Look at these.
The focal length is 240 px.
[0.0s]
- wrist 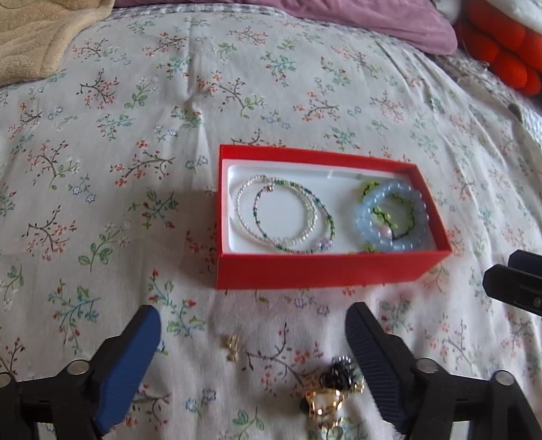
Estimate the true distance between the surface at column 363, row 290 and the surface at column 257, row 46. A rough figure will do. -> around 0.33 m
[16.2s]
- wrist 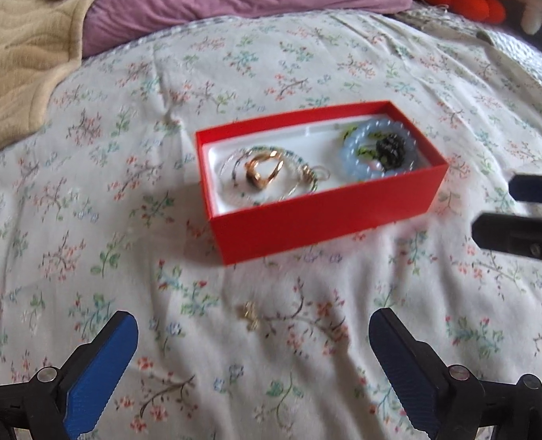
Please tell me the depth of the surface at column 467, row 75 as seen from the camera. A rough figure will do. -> around 0.36 m
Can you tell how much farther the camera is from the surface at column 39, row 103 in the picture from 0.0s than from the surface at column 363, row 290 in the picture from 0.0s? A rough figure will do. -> around 0.04 m
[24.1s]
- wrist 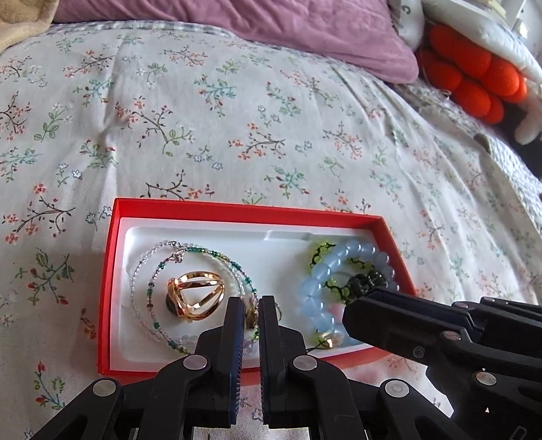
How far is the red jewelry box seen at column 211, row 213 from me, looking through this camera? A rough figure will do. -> around 0.16 m
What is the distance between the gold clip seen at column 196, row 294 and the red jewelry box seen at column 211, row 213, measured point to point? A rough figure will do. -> around 0.05 m
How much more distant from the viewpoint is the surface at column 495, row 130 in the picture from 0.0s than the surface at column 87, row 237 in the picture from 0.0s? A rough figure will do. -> around 0.19 m
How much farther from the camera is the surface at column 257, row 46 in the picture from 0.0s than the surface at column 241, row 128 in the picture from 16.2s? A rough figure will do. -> 0.11 m
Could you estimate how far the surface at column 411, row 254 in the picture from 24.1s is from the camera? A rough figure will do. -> around 0.27 m
